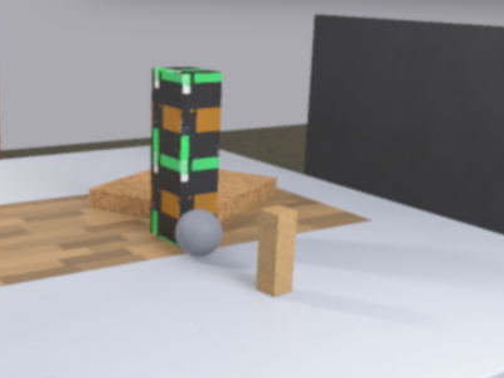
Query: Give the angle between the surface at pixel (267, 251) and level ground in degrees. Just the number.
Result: 90
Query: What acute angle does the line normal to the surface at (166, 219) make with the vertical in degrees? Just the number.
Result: 90
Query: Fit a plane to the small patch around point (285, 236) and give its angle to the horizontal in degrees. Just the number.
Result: 90
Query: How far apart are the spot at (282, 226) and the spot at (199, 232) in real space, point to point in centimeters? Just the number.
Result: 9.8
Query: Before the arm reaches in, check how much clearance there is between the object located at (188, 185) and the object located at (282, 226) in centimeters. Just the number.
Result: 11.3
